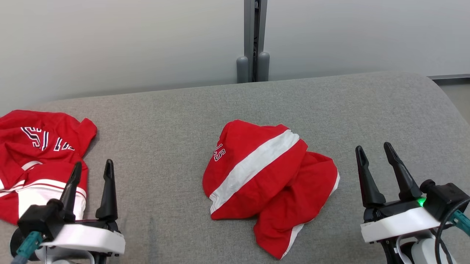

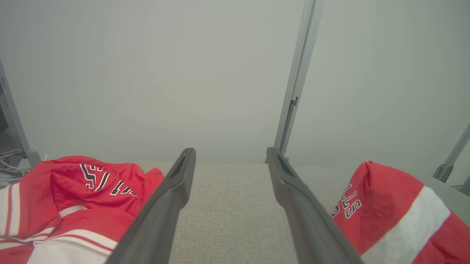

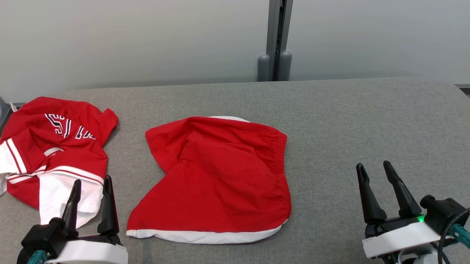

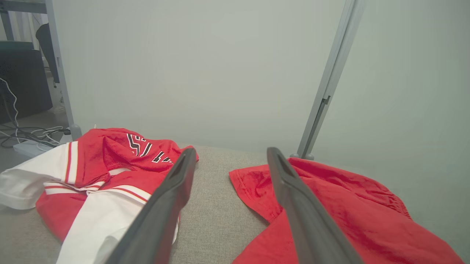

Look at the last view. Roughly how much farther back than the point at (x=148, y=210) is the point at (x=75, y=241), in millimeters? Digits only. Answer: 105
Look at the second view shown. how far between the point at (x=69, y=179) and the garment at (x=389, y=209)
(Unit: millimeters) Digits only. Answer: 427
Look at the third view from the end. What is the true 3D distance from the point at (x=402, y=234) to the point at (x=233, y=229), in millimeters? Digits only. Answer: 202
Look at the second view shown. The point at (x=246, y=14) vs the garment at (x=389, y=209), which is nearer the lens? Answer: garment at (x=389, y=209)
